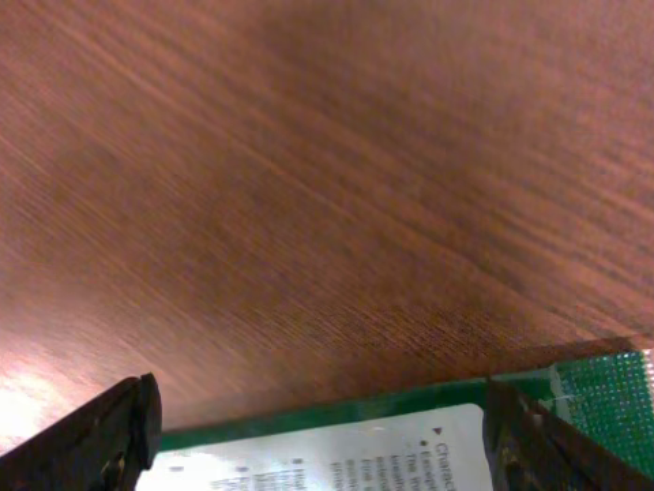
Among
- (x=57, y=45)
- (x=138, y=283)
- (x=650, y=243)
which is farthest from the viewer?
(x=57, y=45)

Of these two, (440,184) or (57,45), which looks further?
(57,45)

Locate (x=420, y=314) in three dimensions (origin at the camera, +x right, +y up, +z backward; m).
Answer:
(0.026, -0.019, -0.123)

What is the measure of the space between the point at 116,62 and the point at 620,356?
0.186 metres

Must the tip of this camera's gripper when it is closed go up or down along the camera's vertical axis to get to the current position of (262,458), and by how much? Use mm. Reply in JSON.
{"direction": "down", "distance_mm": 23}

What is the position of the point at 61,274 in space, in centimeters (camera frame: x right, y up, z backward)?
(-9.1, -1.0, -14.8)

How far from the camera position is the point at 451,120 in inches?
5.18

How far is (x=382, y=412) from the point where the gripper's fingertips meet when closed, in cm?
3.1

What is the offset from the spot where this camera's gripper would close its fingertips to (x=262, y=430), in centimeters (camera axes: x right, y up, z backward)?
(-1.5, -1.8, -2.9)

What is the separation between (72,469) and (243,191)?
91 mm

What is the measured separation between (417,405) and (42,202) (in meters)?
0.144

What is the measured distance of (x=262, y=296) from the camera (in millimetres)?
132

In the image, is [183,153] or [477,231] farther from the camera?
[183,153]

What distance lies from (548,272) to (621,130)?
4.4cm

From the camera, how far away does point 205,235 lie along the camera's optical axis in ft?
0.459

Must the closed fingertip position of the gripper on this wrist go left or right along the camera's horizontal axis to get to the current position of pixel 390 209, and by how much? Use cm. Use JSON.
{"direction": "right", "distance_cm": 2.2}

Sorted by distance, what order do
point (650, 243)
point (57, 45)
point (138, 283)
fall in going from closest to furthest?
point (650, 243)
point (138, 283)
point (57, 45)

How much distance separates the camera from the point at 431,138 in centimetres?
13.2

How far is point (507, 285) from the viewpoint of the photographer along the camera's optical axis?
120 mm

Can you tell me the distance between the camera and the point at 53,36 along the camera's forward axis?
0.170 metres

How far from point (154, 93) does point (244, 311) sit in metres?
0.086

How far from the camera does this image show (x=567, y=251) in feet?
0.389

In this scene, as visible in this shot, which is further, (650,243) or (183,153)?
(183,153)

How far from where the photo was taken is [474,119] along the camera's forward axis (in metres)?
0.130

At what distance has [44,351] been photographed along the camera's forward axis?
0.470 ft

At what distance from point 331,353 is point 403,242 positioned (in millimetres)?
38

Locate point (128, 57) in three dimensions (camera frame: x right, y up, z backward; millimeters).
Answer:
(-74, 70, -160)
